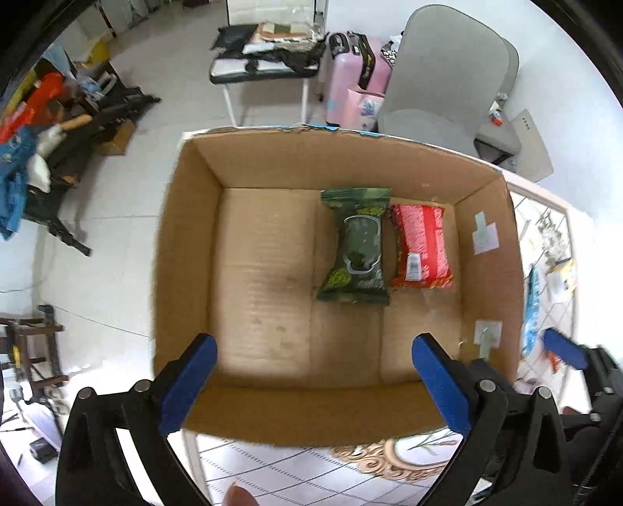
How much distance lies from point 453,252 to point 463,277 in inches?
1.41

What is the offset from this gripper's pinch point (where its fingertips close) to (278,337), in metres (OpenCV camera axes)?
(-0.038, 0.045, 0.122)

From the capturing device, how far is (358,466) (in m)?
0.24

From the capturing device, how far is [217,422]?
0.513 ft

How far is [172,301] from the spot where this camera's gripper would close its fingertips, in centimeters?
12.6

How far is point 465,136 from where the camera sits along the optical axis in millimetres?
660

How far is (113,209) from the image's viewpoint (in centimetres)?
96.4

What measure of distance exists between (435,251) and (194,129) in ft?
4.41

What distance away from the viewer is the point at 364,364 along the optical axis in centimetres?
25.5

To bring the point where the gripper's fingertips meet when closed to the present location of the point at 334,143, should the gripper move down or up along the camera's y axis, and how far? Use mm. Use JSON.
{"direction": "up", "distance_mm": 141}

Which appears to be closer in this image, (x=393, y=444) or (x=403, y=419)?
(x=403, y=419)

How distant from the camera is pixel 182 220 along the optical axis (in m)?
0.19

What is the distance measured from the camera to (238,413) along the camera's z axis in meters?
0.18

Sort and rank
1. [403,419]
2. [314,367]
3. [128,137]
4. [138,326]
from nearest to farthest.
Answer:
[403,419]
[314,367]
[138,326]
[128,137]

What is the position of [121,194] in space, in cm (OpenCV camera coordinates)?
(-107.8, -39.8, 97.8)

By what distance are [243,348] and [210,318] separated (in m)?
0.05

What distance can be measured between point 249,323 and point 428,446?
12.78 inches

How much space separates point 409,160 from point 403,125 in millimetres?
598

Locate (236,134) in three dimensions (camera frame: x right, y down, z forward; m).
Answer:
(-0.065, -0.112, 0.176)

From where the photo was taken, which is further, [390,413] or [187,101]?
[187,101]

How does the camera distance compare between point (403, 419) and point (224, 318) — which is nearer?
point (403, 419)

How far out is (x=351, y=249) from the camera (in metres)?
0.23

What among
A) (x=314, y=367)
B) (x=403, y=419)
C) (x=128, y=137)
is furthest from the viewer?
(x=128, y=137)

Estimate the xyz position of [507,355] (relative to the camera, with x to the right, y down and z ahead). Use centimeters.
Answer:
(20.7, 9.6, 17.6)

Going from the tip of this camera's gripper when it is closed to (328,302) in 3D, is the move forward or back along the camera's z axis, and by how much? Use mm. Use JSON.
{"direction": "forward", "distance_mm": 132}

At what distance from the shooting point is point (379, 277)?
24.2cm

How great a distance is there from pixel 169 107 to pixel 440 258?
1667 millimetres
